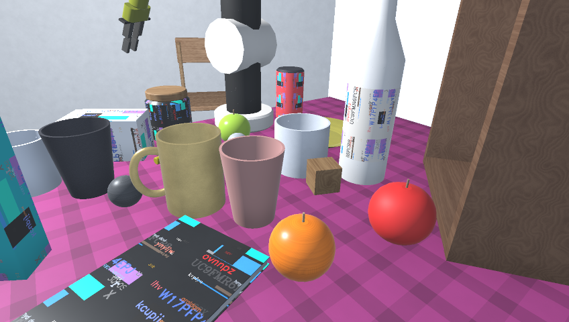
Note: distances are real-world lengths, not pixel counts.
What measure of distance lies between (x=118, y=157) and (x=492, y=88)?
62.0cm

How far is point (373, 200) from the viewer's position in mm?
361

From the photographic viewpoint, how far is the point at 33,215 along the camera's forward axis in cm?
31.9

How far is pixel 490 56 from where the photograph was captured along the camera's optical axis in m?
0.466

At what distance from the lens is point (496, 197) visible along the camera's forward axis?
0.989ft

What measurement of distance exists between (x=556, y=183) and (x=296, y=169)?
1.029ft

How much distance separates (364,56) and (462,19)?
0.562ft

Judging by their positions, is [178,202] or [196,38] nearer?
[178,202]

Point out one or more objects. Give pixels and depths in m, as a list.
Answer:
- can [289, 90]: 0.725 m
- mug [186, 169]: 0.373 m
- ball [123, 192]: 0.401 m
- cup [81, 154]: 0.406 m

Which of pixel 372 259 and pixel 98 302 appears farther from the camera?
pixel 372 259

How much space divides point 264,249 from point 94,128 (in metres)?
0.316

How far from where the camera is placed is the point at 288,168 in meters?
0.504

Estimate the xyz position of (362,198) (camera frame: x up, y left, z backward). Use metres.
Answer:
(-0.054, -0.114, -0.457)

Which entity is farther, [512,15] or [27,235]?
[512,15]

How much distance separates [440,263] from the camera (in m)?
0.341

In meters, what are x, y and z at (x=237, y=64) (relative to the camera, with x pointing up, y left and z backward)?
(0.191, 0.094, -0.622)

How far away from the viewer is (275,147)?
39.4 centimetres

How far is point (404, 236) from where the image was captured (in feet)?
1.101
